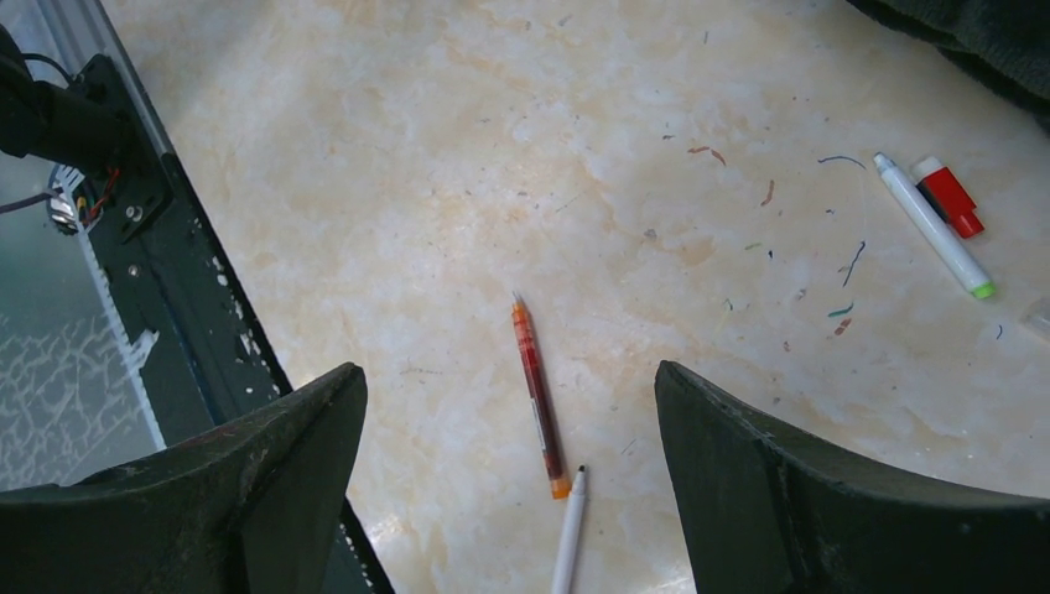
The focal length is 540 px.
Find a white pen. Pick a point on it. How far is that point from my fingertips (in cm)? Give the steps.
Where the fingertips would meet: pixel (511, 374), depth ≈ 14.9 cm
White pen: pixel (963, 266), depth ≈ 24.6 cm
Forward = object depth - fingertip depth = 24.6 - 14.9 = 9.7 cm
Right of the fingertips ≈ 20.7 cm
Down from the fingertips ≈ -3.6 cm
Straight-line distance = sqrt(forward^2 + right^2 + down^2) = sqrt(9.7^2 + 20.7^2 + (-3.6)^2) = 23.1 cm
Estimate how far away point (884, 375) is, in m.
0.257
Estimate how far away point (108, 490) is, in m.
0.063
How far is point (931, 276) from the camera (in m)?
0.255
